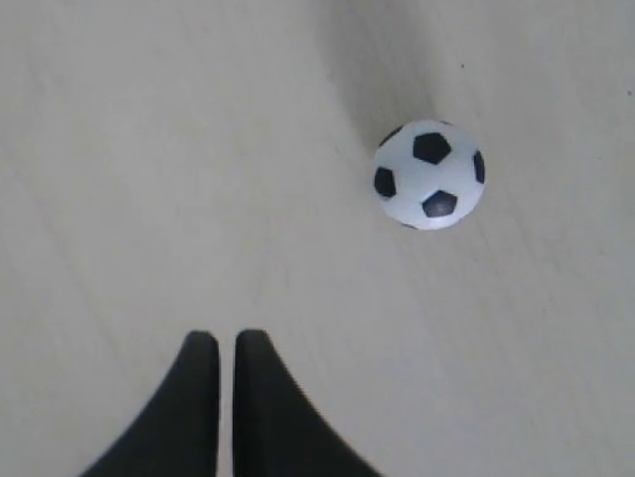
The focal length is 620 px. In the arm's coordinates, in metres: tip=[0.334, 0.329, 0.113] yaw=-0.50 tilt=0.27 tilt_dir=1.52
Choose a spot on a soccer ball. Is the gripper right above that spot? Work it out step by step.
Soccer ball: at (429, 164)
Spot straight below the gripper: (259, 263)
Error right in the picture ~ 0.051 m
Error up in the picture ~ 0.039 m
Picture right, in the arm's axes = (cos(yaw), sin(yaw)) = (cos(-0.50), sin(-0.50)) = (0.878, -0.479)
Picture up, in the arm's axes = (-sin(yaw), cos(yaw)) = (0.479, 0.878)
Move = error right * picture right + error up * picture up = 0.051 * (0.878, -0.479) + 0.039 * (0.479, 0.878) = (0.063, 0.010) m
Target = tip + move = (0.334, 0.329) + (0.063, 0.010) = (0.397, 0.339) m
Distance to move = sqrt(0.063**2 + 0.010**2) = 0.064 m
Lined up (within 0.02 m)? 0.064 >= 0.02, so no
